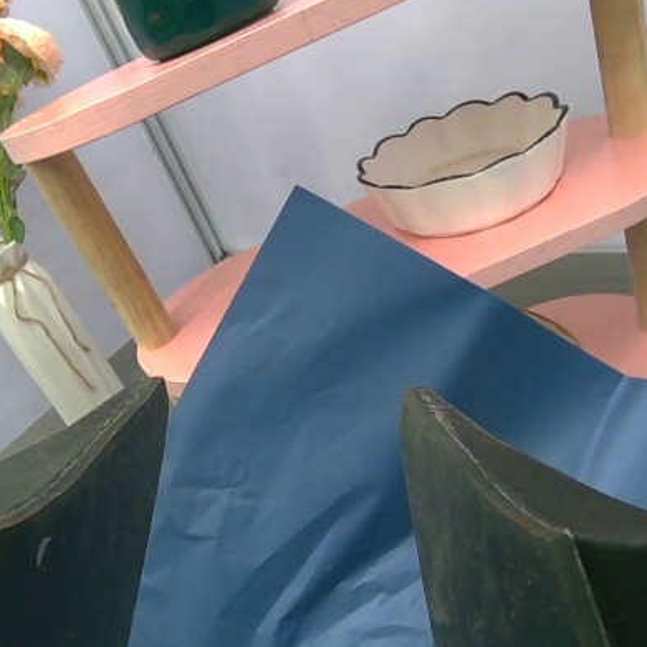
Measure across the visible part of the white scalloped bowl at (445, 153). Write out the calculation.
True size ≈ 12.0 cm
Opposite edges: (377, 202), (567, 132)
Size in pixels = sqrt((567 - 377)^2 + (202 - 132)^2) = 202 px
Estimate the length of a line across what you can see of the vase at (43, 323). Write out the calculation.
True size ≈ 7.6 cm
Opposite edges: (10, 347), (68, 307)
Size in pixels = sqrt((68 - 10)^2 + (347 - 307)^2) = 70 px
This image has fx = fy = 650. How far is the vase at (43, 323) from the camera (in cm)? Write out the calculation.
Depth = focal length * true size / size in pixels = 650 * 7.6 / 70 = 70.6 cm
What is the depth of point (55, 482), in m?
0.087
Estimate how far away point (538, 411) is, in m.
0.422
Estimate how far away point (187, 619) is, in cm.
41.3
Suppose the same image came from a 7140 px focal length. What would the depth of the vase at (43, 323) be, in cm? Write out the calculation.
Depth = focal length * true size / size in pixels = 7140 * 7.6 / 70 = 775.2 cm
